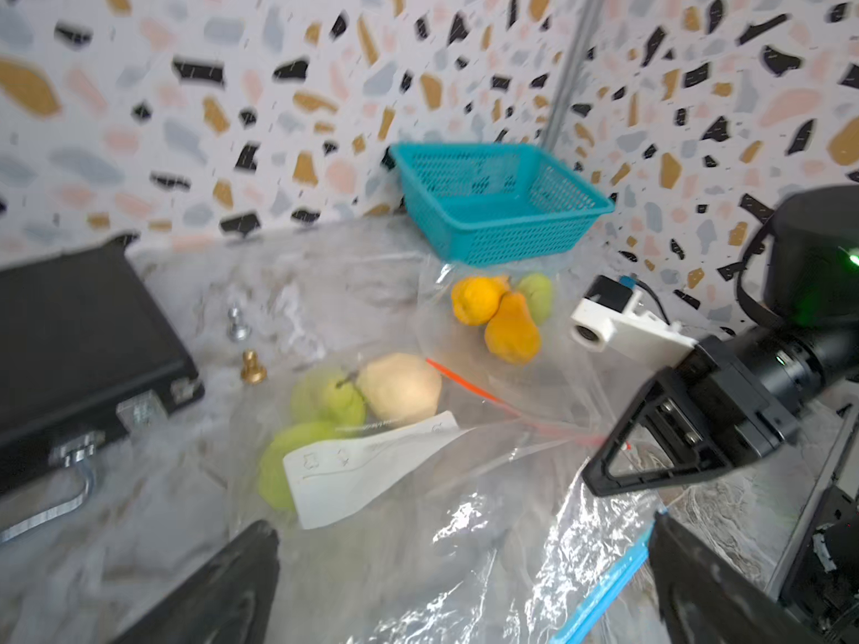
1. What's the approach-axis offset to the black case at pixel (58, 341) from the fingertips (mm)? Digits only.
215
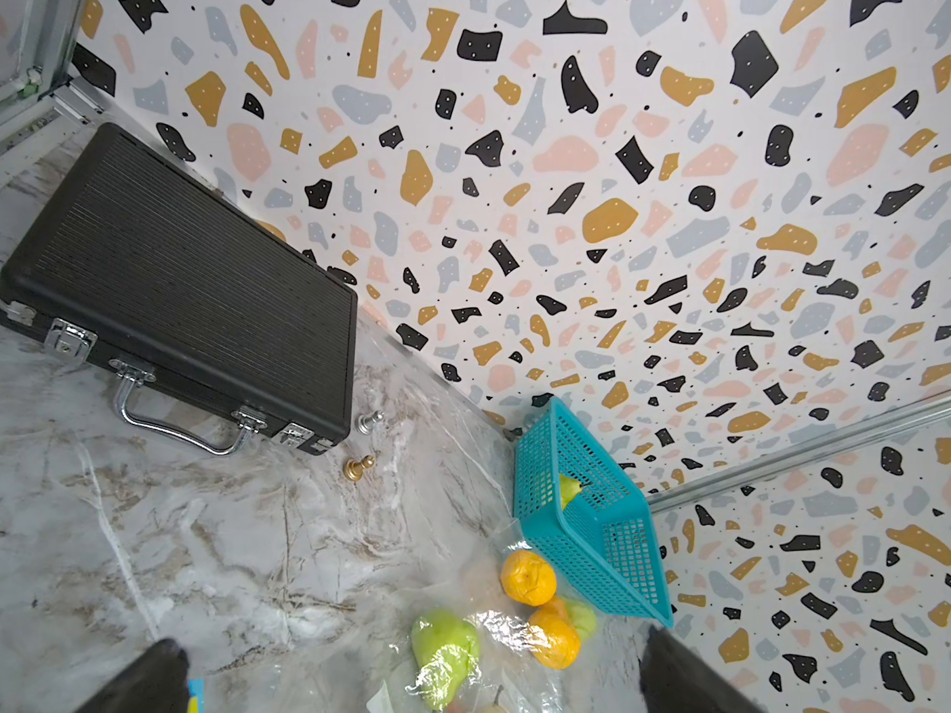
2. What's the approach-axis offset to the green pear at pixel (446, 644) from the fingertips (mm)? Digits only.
246
